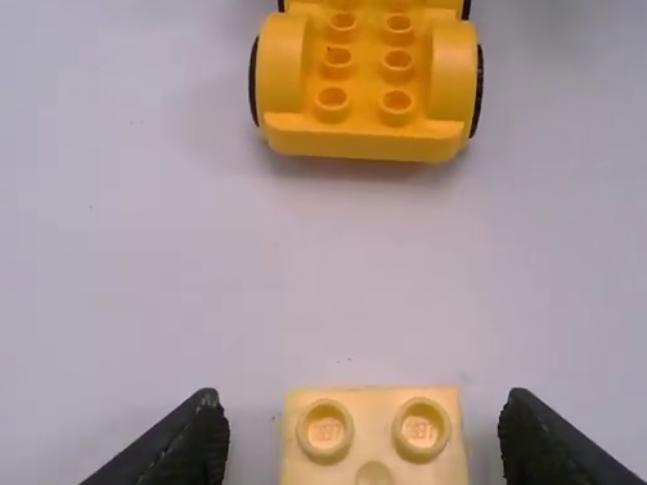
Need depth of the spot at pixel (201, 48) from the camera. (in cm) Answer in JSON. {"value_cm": 17.5}
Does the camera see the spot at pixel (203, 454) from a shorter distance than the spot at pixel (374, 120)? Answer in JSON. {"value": true}
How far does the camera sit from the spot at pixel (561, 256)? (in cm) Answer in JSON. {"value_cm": 12.6}
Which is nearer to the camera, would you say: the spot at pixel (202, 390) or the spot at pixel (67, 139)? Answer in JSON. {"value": "spot at pixel (202, 390)"}
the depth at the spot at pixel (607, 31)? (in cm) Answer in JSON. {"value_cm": 17.4}
